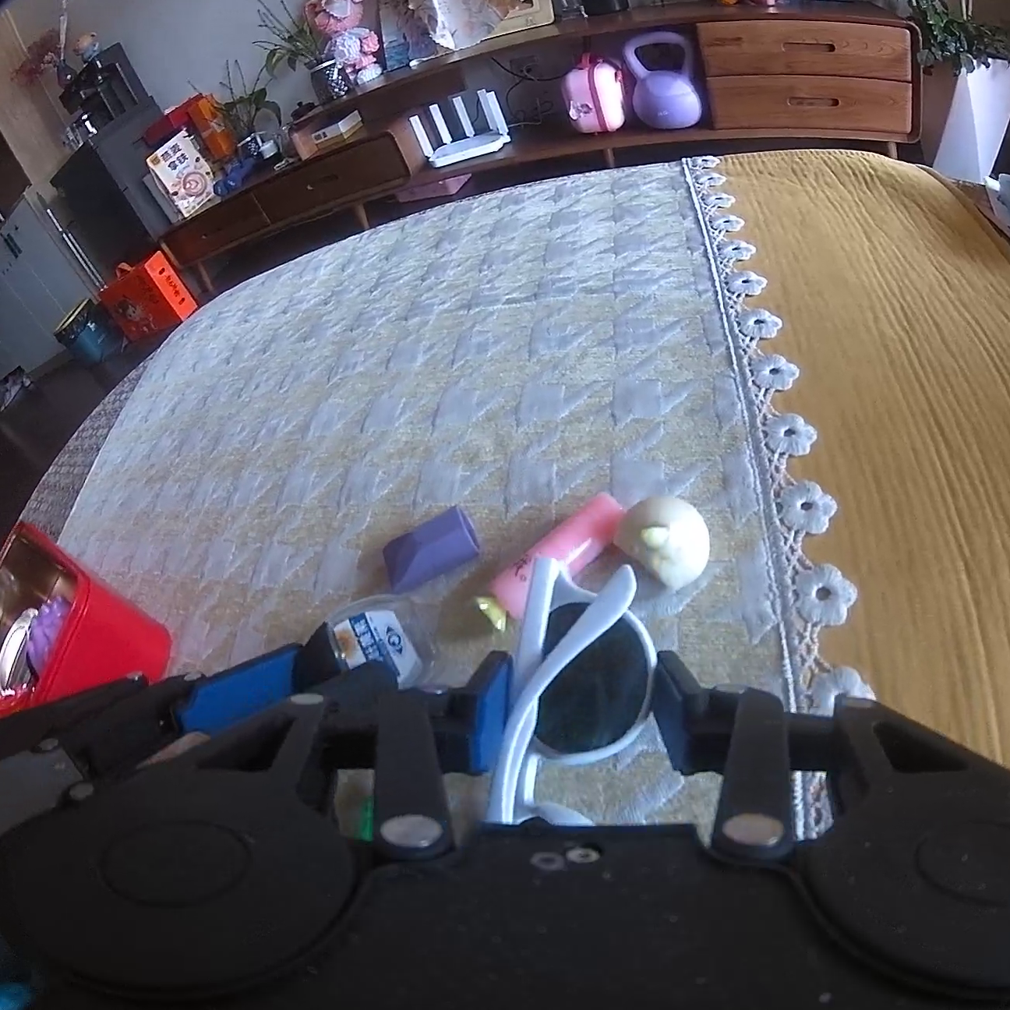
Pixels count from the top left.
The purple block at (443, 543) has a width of 2.0 centimeters.
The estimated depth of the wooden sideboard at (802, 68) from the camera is 93.5 centimeters.
